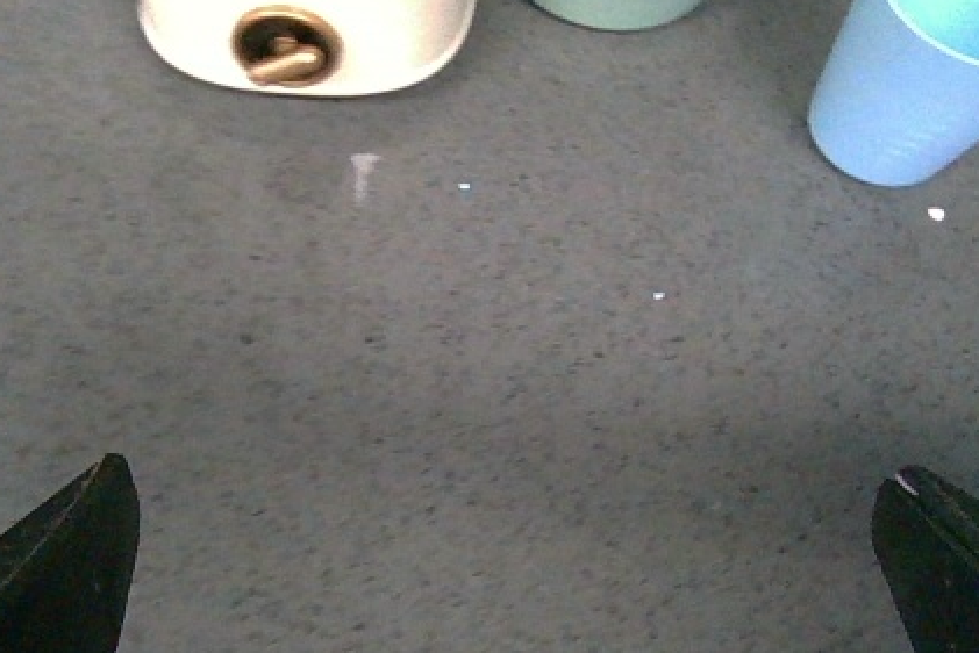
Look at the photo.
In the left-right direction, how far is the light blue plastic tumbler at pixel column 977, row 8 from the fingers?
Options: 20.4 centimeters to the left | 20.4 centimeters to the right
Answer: 20.4 centimeters to the right
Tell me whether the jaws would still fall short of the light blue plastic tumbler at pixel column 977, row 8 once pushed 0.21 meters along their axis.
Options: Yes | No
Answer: Yes
